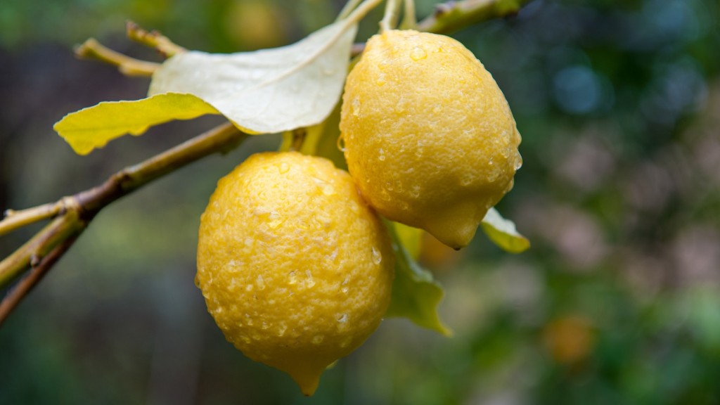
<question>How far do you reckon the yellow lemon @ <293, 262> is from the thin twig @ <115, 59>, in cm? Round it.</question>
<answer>14 centimeters or so.</answer>
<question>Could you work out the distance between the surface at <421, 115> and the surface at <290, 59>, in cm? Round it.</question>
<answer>approx 9 centimeters</answer>
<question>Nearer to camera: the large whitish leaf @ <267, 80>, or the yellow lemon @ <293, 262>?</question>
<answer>The yellow lemon is closer.</answer>
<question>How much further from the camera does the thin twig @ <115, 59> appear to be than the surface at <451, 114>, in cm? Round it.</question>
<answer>The thin twig @ <115, 59> sits 9 centimeters further back.</answer>
